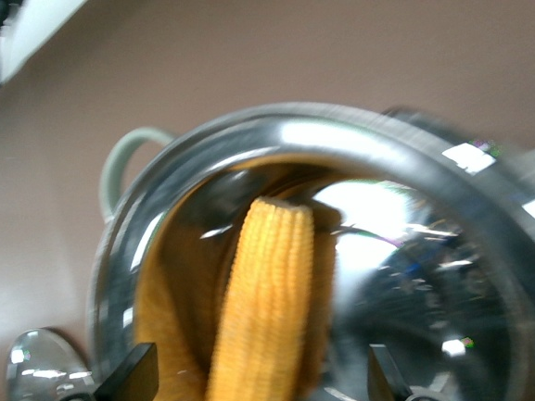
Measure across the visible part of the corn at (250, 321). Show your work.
True size ≈ 5.1 cm
Edge pixels: (220, 315), (305, 332)
Size in pixels = sqrt((305 - 220)^2 + (332 - 315)^2) = 87 px
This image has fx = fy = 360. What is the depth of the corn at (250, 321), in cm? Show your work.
Distance = focal length * true size / size in pixels = 360 * 5.1 / 87 = 21.1 cm
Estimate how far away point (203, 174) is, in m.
0.166
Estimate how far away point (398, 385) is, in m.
0.117
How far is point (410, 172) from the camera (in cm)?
12.7
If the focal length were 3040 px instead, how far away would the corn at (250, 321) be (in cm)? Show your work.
Distance = focal length * true size / size in pixels = 3040 * 5.1 / 87 = 178.2 cm
